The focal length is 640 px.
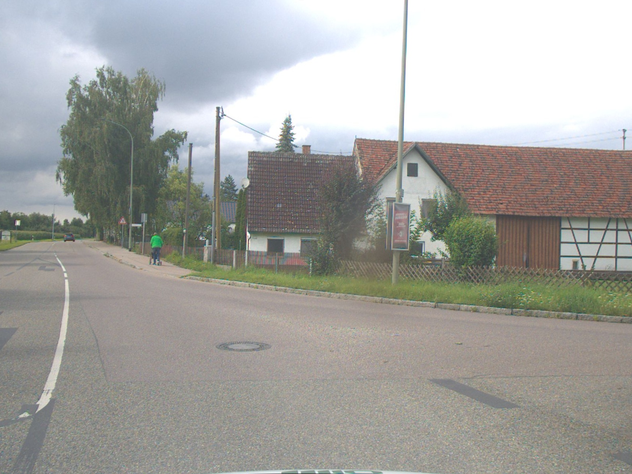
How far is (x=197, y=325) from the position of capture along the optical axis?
11.0 m

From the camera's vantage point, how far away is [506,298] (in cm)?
1416

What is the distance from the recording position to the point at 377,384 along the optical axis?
6.85m

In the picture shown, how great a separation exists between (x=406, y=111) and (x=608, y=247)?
2985cm

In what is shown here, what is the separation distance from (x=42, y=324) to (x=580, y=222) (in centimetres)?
3787

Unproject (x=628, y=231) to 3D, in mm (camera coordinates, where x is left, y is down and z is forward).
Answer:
(-20409, -332, 42282)

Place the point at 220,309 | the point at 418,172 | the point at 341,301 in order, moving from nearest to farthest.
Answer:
the point at 220,309
the point at 341,301
the point at 418,172

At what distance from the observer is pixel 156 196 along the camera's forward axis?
235 feet

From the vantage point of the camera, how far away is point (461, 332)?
1046 cm

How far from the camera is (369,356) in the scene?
329 inches

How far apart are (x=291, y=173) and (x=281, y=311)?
29.5m

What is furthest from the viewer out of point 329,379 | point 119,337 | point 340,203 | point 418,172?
point 418,172

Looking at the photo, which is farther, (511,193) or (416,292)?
(511,193)

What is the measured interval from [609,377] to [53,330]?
8.20m

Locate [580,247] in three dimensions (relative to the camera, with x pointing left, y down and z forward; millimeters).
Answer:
(-17089, 651, 41813)

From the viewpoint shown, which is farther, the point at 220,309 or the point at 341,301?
the point at 341,301

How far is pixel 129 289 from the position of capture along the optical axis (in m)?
18.0

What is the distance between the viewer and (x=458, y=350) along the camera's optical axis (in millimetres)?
8766

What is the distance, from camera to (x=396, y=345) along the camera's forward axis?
922 centimetres

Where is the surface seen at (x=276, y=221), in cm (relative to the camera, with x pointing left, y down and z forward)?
(247, -92, 3950)

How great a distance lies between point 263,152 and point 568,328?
33490 mm

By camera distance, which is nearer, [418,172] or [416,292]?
[416,292]

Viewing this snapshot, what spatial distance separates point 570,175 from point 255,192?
21453 millimetres
